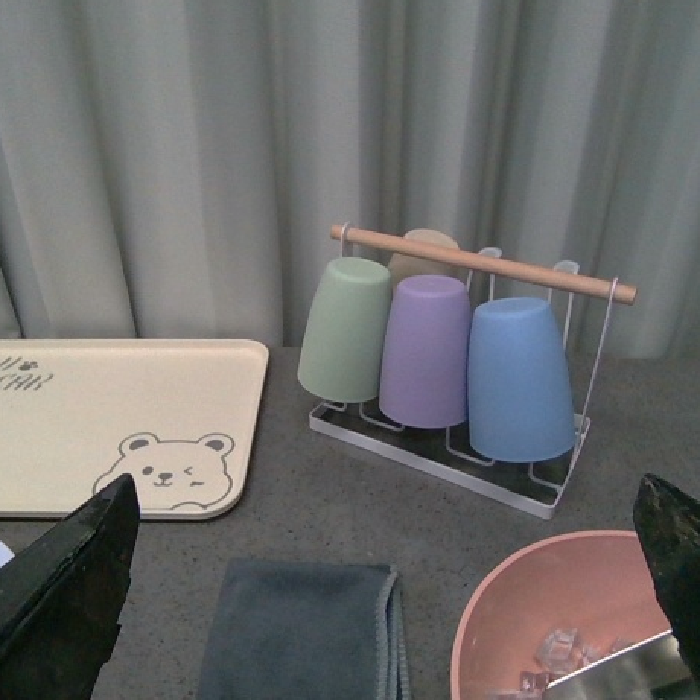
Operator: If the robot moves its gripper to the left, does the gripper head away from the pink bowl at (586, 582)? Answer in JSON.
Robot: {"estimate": true}
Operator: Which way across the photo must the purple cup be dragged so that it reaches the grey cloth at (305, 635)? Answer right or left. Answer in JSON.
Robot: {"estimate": "left"}
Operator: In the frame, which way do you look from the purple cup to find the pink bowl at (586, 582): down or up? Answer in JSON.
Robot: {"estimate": "down"}
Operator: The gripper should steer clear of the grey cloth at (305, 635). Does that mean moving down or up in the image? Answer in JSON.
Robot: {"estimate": "up"}
